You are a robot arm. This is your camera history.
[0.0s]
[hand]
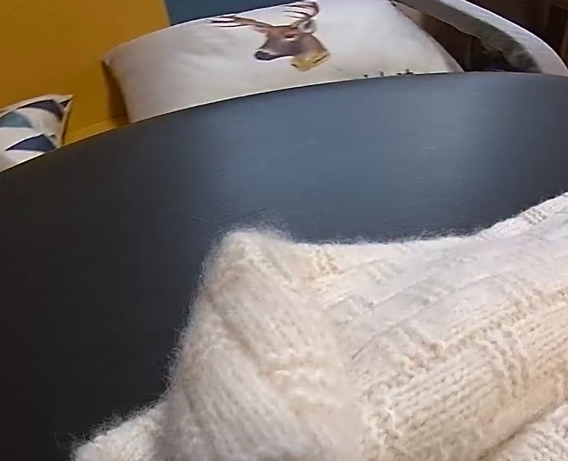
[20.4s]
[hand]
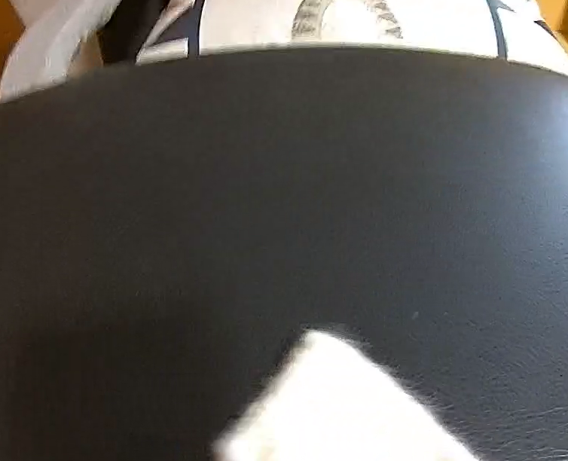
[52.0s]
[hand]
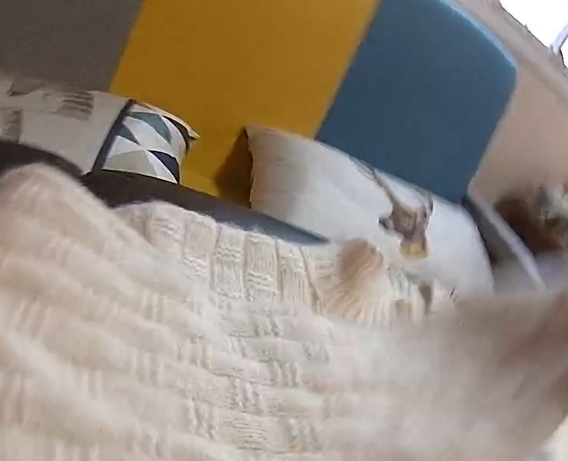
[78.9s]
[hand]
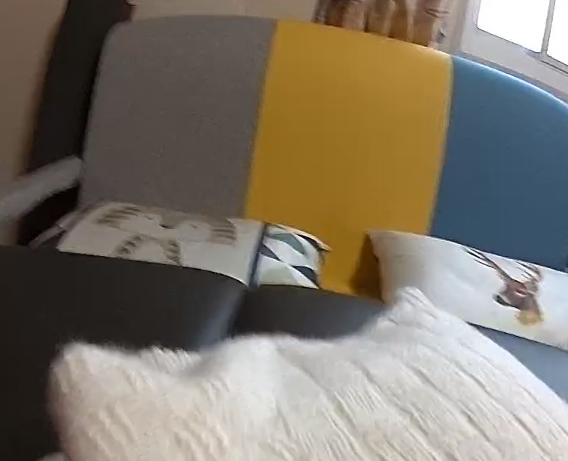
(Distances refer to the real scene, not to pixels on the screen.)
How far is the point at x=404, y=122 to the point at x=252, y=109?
approx. 311 mm
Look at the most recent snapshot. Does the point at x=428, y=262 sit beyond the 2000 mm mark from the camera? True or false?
false
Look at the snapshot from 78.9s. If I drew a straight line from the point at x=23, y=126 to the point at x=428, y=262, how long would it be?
approx. 1199 mm
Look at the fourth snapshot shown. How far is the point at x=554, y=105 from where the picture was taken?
approx. 969 mm
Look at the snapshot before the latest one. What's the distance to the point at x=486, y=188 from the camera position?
approx. 1335 mm
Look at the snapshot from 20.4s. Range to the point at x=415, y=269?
approx. 171 mm
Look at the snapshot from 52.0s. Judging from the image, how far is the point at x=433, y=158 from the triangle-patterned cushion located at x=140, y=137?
approx. 600 mm
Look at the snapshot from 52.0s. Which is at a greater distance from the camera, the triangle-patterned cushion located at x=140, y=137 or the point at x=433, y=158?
the point at x=433, y=158
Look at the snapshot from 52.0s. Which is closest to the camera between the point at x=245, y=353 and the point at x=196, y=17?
the point at x=245, y=353
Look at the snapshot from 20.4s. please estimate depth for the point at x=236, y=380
approx. 152 mm
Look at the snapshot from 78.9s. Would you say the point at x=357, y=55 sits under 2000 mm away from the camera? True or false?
true
